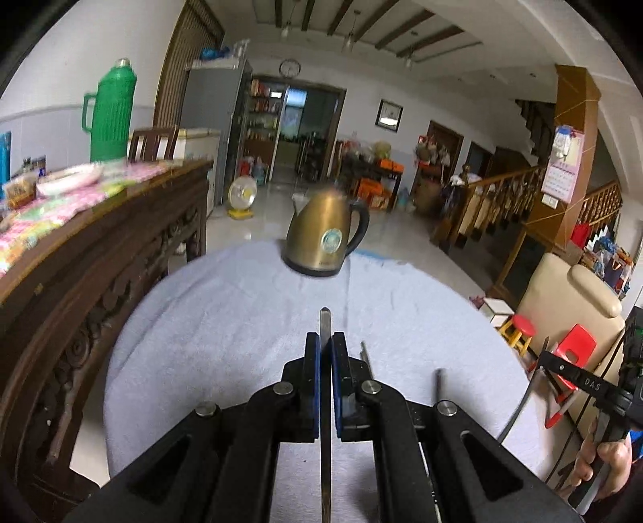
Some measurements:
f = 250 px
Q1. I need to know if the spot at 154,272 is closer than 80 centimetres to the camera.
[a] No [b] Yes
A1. b

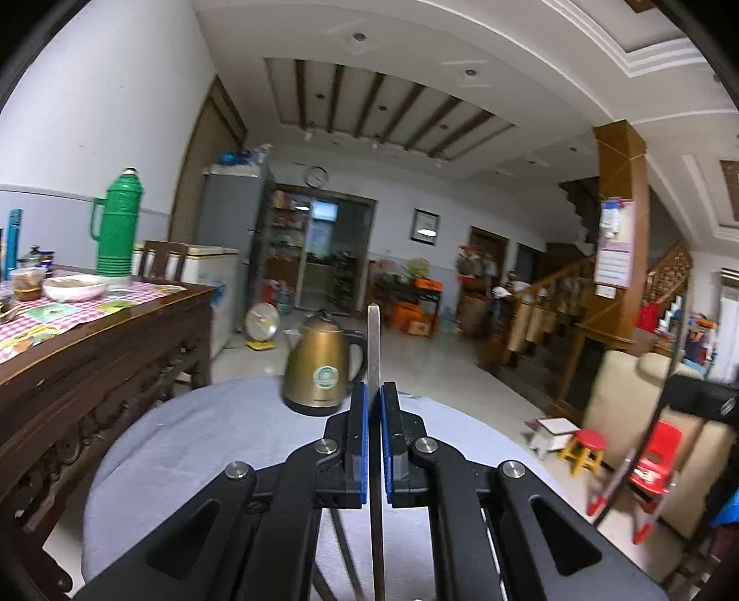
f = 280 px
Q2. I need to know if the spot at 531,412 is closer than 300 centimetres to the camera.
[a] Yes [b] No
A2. a

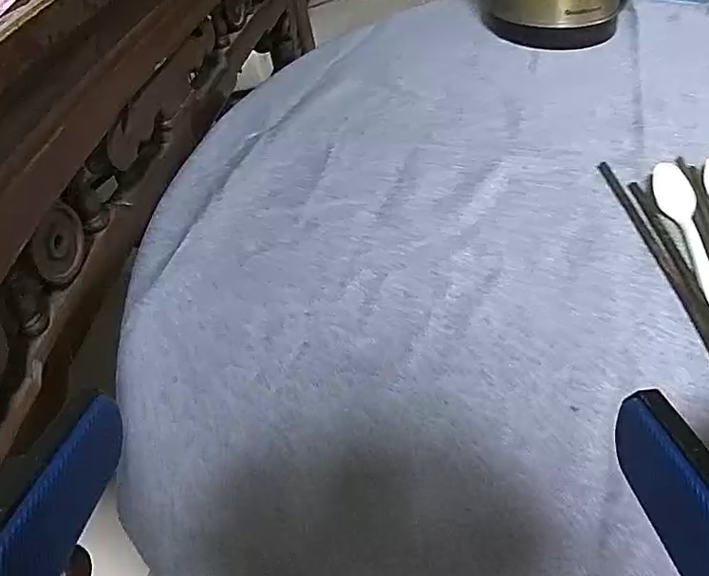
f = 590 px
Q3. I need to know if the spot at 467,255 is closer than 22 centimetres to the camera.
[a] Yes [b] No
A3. b

